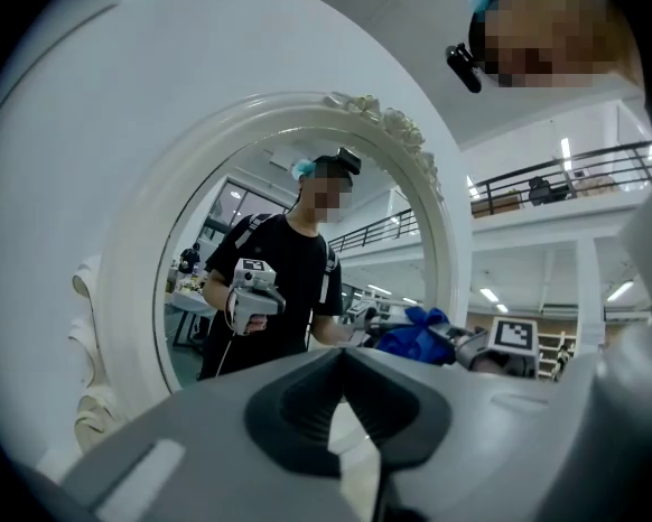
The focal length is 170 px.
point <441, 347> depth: 22.1 cm
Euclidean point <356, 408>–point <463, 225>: 61.7 cm
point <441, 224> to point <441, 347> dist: 24.5 cm
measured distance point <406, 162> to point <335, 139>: 14.6 cm
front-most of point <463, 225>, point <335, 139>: point <335, 139>
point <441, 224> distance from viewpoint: 31.0 cm
